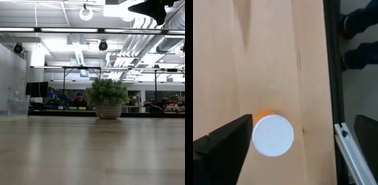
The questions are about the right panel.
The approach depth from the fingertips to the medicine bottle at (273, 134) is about 68 mm.
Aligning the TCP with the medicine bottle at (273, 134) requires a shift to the left.
